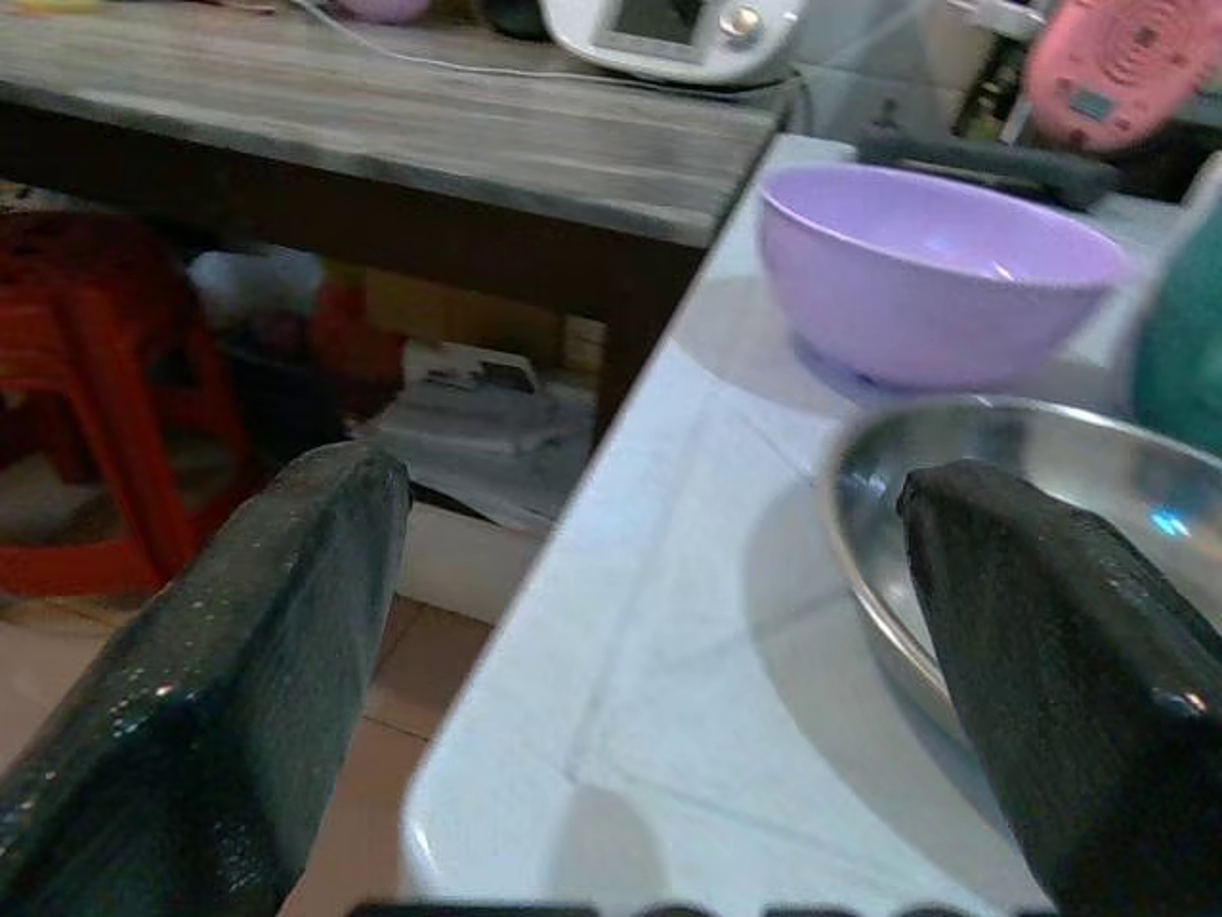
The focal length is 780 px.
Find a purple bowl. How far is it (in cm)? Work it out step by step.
Position in the image: (923, 281)
Edge pixels: (763, 250), (1087, 315)
Apparent size = √((1087 - 763)² + (315 - 250)²) = 330 px
Real size ≈ 11.8 cm
Distance = focal length · real size / apparent size = 780 · 11.8 / 330 = 27.9 cm
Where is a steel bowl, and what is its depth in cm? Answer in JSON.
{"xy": [1152, 486], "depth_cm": 23.8}
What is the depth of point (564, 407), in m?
1.12
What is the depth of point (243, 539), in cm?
7.1
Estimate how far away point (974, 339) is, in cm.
27.0
